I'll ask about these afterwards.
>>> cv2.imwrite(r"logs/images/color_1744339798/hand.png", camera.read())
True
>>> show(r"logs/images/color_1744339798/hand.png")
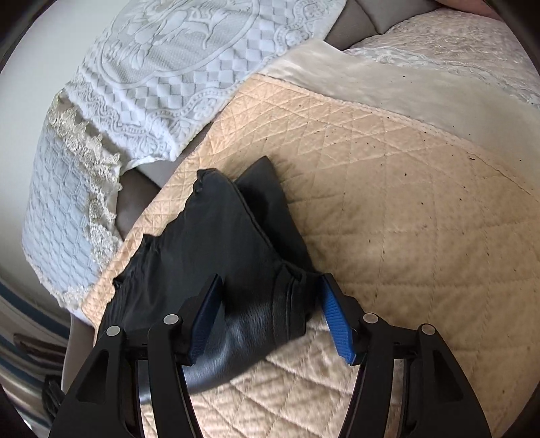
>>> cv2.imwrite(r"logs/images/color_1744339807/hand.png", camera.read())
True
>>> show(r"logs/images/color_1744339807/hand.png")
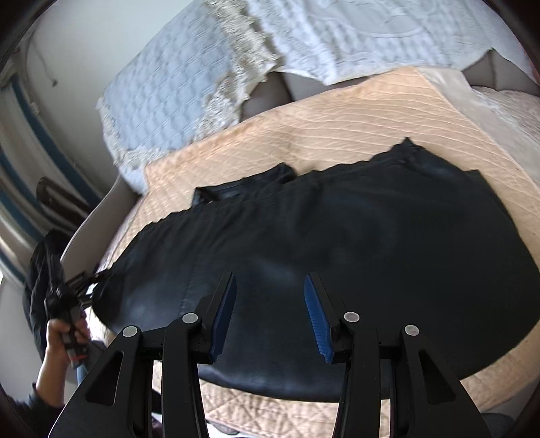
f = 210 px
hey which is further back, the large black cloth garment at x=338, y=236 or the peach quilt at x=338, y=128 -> The peach quilt
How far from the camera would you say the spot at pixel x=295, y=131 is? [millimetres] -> ~416 millimeters
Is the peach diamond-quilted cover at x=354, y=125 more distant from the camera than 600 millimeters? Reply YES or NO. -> NO
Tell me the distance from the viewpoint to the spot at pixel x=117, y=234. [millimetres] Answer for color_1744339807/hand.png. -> ~575 millimeters
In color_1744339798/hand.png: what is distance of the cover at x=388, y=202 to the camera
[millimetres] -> ~102 millimeters
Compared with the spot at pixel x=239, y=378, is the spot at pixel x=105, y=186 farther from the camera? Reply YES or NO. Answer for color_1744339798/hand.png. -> YES
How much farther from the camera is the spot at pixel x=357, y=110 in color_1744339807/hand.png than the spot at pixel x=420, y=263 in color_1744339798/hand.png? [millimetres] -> 269 millimeters
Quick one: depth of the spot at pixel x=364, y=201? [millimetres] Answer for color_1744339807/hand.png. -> ~182 millimeters
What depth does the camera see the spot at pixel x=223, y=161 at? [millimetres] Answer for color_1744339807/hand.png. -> ~461 millimeters
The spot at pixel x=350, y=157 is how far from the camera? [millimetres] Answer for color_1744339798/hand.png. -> ~144 millimeters
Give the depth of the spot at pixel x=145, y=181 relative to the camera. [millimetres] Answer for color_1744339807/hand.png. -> ~646 millimeters
